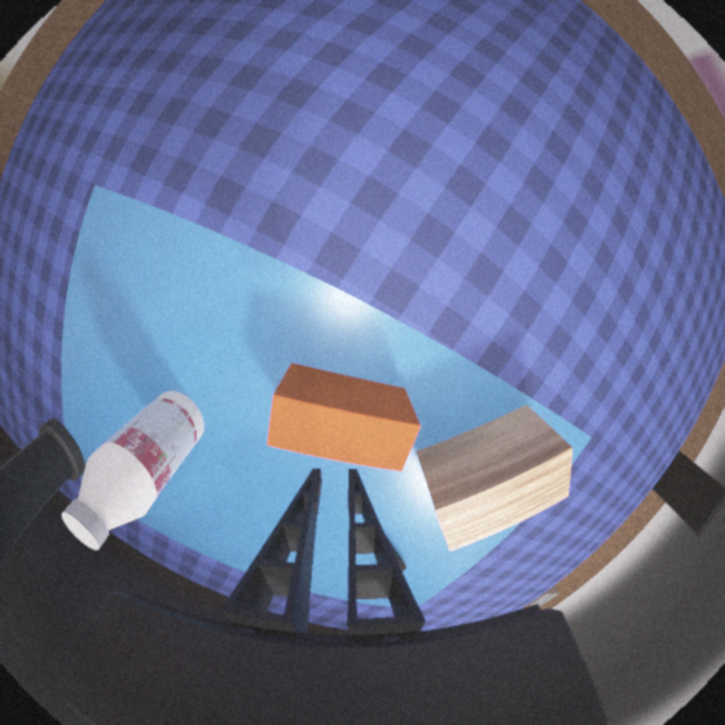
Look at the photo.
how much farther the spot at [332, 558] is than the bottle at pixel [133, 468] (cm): 16.1
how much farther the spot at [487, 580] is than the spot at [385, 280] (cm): 14.3
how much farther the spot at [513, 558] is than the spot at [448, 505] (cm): 14.9
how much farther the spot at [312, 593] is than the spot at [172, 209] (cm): 15.7
